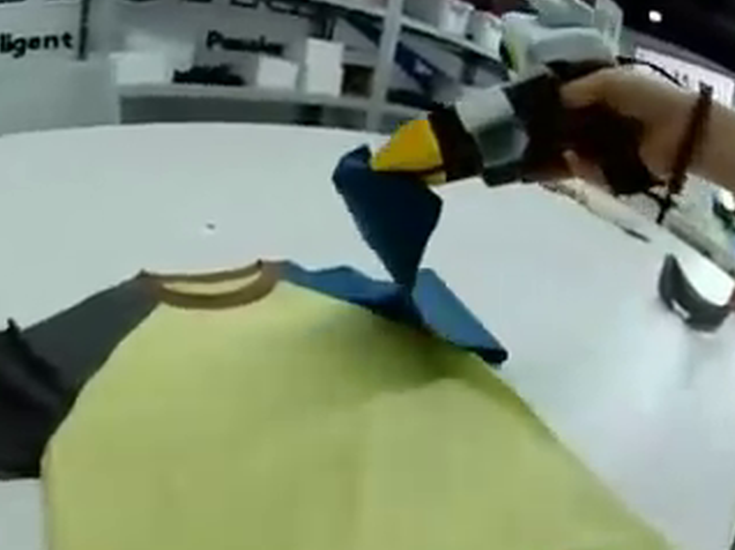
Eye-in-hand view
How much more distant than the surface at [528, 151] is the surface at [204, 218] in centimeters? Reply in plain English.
That's about 27.2 cm.
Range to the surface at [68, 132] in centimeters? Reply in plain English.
85.2 cm or so.
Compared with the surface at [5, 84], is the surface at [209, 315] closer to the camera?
yes
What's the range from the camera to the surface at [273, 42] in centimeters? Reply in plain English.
281.3 cm from the camera.
